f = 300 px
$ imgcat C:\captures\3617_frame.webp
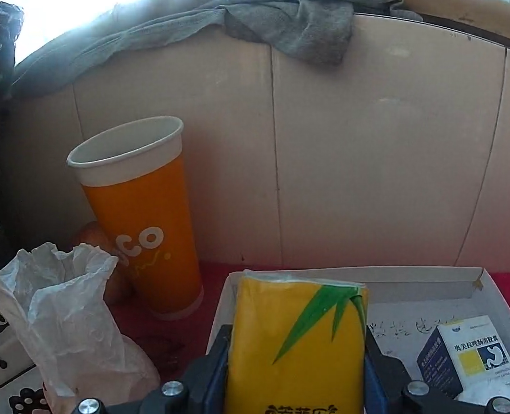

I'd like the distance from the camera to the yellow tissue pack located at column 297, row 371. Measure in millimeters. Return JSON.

{"answer_mm": 83}

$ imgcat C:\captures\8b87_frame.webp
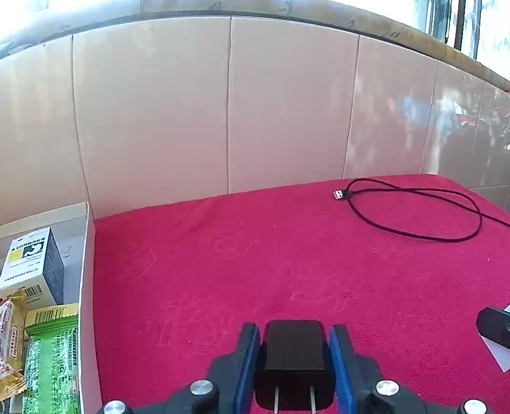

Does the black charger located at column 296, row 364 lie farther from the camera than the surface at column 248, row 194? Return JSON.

{"answer": false}

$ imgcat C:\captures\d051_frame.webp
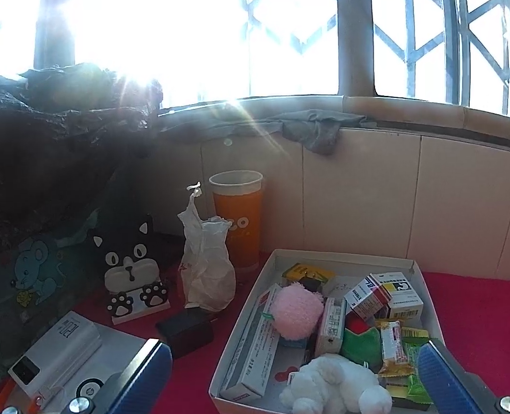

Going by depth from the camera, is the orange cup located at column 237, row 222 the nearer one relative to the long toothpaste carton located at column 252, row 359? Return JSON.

{"answer": false}

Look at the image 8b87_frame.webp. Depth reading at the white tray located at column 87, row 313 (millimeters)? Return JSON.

{"answer_mm": 199}

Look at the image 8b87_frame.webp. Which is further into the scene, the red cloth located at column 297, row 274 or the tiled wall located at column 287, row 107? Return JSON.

{"answer": "tiled wall"}

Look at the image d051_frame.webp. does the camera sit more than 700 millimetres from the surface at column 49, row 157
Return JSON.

{"answer": false}

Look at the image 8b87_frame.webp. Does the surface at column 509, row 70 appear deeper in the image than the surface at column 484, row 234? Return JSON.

{"answer": true}

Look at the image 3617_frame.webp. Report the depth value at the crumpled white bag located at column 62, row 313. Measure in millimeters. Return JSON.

{"answer_mm": 115}

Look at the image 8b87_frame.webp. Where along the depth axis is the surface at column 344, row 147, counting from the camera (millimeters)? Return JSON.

{"answer_mm": 463}

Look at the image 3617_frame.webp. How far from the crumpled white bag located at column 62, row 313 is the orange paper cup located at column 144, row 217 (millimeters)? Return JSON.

{"answer_mm": 90}

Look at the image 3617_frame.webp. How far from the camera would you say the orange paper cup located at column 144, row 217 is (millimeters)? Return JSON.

{"answer_mm": 193}

